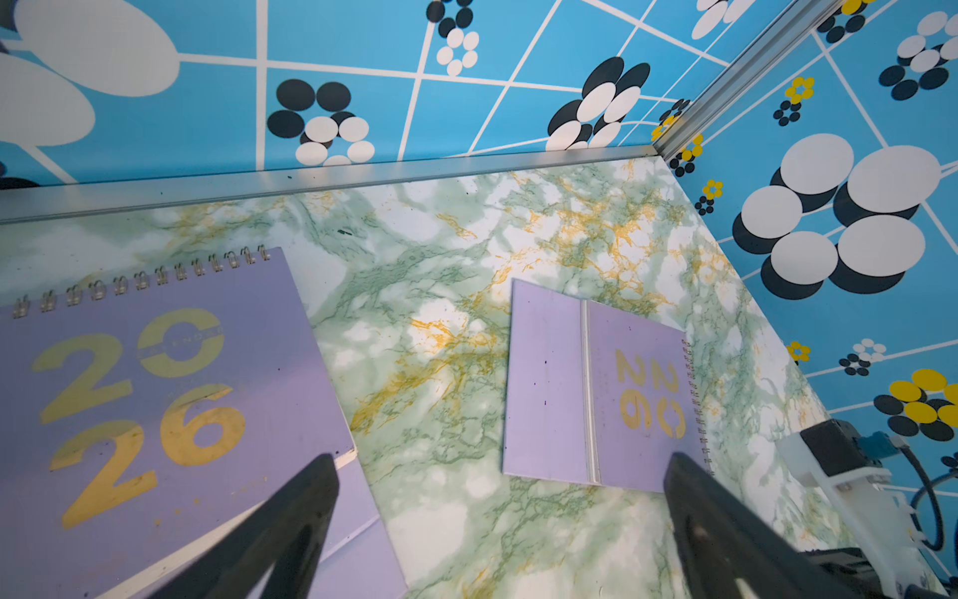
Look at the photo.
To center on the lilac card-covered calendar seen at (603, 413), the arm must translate right.
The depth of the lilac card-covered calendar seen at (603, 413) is 302 mm.
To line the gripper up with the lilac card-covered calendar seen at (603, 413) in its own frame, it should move 98 mm to the right and 148 mm down.
